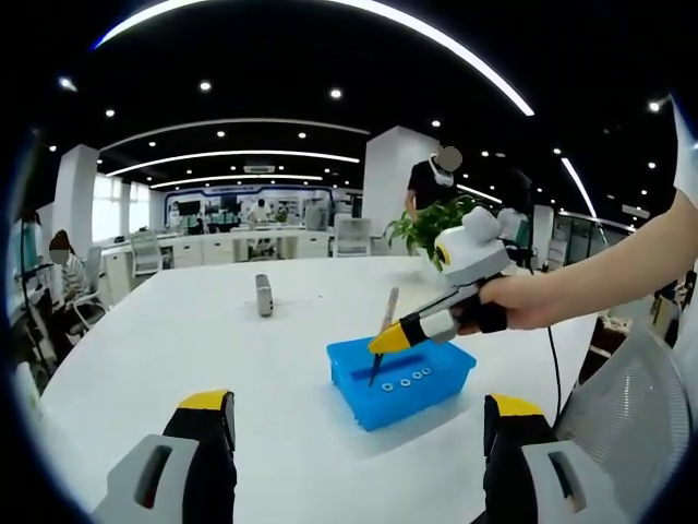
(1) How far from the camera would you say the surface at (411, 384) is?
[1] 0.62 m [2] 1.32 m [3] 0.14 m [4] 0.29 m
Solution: [4] 0.29 m
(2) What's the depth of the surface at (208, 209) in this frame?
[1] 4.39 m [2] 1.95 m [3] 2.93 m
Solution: [1] 4.39 m
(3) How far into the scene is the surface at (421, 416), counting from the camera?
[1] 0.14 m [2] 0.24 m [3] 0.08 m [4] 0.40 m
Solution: [2] 0.24 m
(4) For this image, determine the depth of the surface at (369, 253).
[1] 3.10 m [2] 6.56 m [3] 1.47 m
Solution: [1] 3.10 m
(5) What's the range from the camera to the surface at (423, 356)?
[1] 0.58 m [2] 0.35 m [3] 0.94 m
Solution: [2] 0.35 m
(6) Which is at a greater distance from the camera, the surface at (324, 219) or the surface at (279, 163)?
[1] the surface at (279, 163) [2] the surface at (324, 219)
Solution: [1] the surface at (279, 163)
